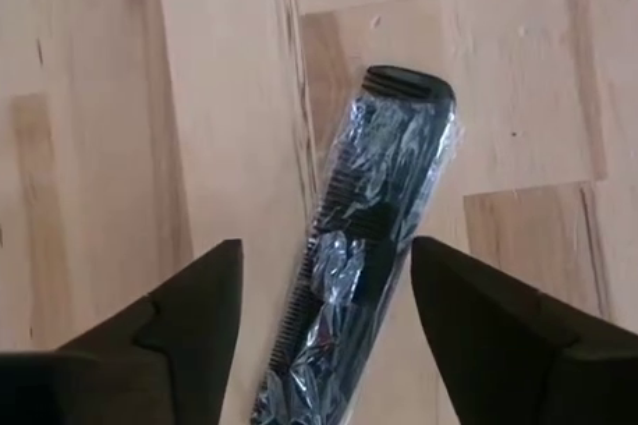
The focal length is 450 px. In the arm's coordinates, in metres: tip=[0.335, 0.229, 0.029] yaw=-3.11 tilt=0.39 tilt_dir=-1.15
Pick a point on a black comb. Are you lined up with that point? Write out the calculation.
Black comb: at (374, 204)
Spot straight below the gripper: (341, 236)
Error right in the image: about 0.010 m
Error up in the image: about 0.011 m
Image right, in the arm's axes = (cos(yaw), sin(yaw)) = (cos(-3.11), sin(-3.11)) = (-1.000, -0.032)
Image up, in the arm's axes = (-sin(yaw), cos(yaw)) = (0.032, -1.000)
Move = error right * image right + error up * image up = 0.010 * (-1.000, -0.032) + 0.011 * (0.032, -1.000) = (-0.010, -0.011) m
Target = tip + move = (0.335, 0.229) + (-0.010, -0.011) = (0.325, 0.218) m
Length of the move = sqrt((-0.010)^2 + (-0.011)^2) = 0.015 m
Lined up (within 0.02 m)? 0.015 < 0.02, so yes
